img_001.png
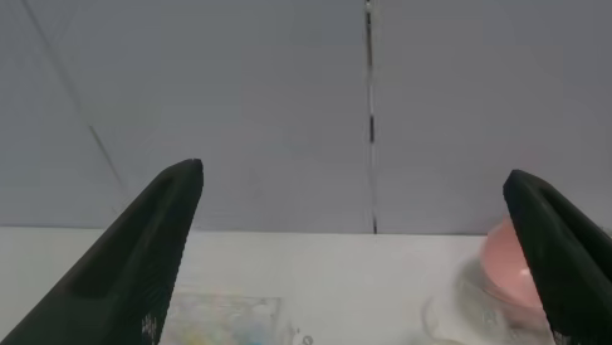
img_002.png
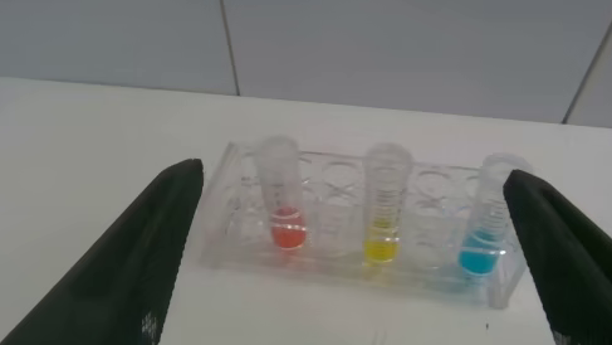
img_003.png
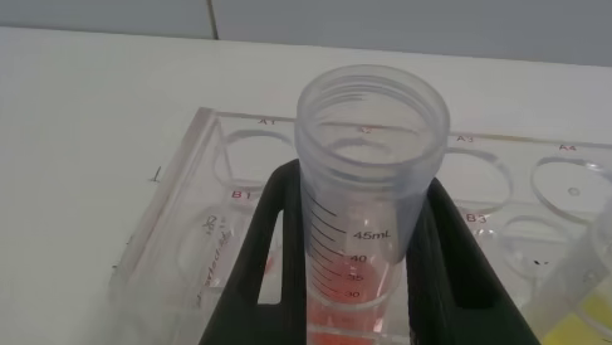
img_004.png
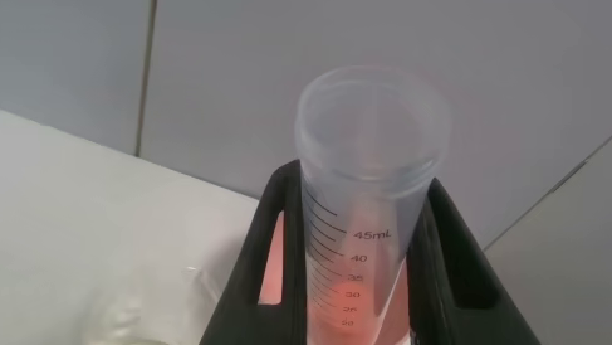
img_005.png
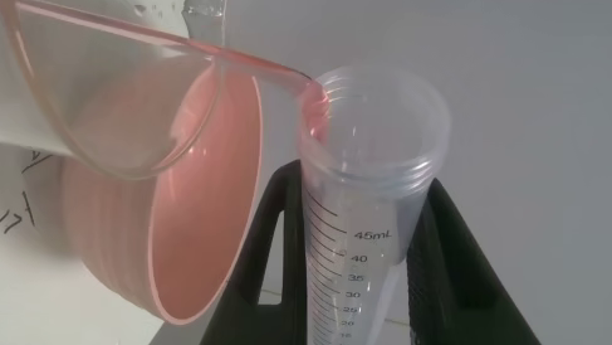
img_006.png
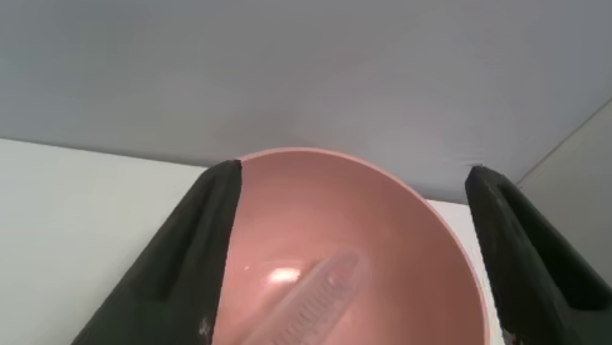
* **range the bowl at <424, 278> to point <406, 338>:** 3.3 centimeters
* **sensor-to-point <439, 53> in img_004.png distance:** 32.8 centimeters
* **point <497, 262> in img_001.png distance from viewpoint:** 51.2 centimeters
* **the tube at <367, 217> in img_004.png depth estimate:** 10.0 centimeters
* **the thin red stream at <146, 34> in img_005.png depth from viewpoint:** 24.6 centimeters
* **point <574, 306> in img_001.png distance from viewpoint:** 8.2 centimeters
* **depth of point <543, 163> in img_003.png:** 23.7 centimeters
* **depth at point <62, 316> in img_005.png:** 23.1 centimeters
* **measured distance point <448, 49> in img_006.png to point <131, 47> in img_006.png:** 17.0 centimeters
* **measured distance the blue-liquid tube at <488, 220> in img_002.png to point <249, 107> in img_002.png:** 33.5 centimeters
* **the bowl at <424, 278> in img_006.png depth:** 21.7 centimeters
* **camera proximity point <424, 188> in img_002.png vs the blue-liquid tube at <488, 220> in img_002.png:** the blue-liquid tube at <488, 220> in img_002.png
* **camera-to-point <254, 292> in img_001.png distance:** 57.3 centimeters
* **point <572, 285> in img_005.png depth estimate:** 35.4 centimeters
